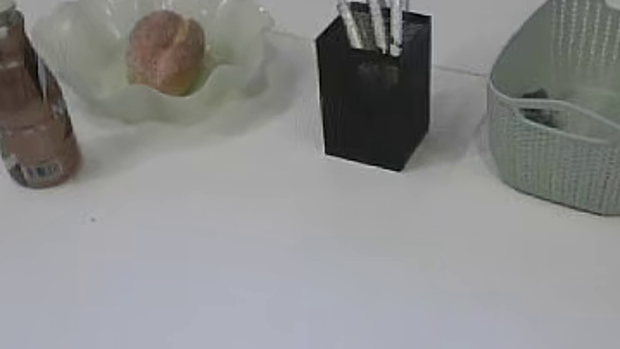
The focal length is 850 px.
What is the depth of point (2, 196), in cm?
68.7
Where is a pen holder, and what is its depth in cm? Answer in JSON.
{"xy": [375, 95], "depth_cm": 66.9}
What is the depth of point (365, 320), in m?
0.58
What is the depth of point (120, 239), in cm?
64.9
